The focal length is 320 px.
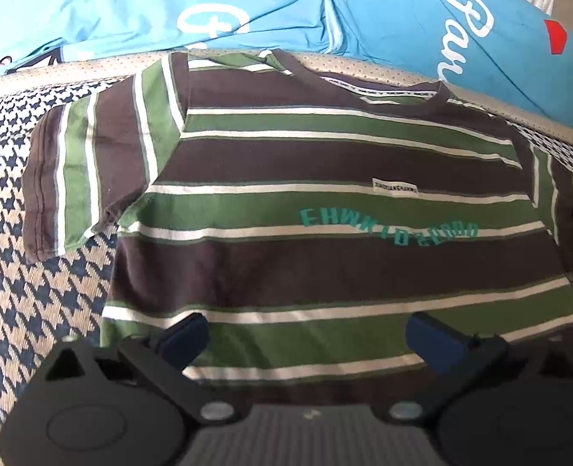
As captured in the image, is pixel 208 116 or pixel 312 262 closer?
pixel 312 262

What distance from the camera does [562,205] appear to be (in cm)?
24.4

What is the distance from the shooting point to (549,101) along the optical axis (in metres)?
0.331

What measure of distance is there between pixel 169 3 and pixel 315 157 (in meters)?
0.250

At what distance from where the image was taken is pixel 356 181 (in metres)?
0.220

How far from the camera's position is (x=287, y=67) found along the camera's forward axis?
0.272m

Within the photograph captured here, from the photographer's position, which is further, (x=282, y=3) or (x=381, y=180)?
(x=282, y=3)

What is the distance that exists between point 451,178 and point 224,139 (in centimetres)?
18.3

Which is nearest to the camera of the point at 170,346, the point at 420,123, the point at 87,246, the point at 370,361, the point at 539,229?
the point at 170,346

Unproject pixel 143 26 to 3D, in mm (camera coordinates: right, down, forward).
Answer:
(-164, -229, 276)

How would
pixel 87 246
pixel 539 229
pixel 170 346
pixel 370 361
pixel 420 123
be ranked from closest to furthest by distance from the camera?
pixel 170 346 → pixel 370 361 → pixel 87 246 → pixel 539 229 → pixel 420 123

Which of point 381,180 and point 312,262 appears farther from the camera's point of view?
point 381,180

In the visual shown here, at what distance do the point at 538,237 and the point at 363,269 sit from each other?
160 millimetres

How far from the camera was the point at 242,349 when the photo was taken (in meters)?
0.154

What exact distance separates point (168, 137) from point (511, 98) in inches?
17.08

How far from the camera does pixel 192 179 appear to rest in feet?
0.670

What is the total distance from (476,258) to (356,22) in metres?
0.273

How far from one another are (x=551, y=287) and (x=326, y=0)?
346mm

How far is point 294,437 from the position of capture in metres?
0.052

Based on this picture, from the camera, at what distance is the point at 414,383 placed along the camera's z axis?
151mm

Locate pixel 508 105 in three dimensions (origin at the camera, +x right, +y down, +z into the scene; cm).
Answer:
(29.9, -17.8, 33.4)

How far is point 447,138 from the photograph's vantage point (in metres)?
0.261

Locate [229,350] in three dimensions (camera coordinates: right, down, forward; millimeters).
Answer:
(-29, 59, 151)
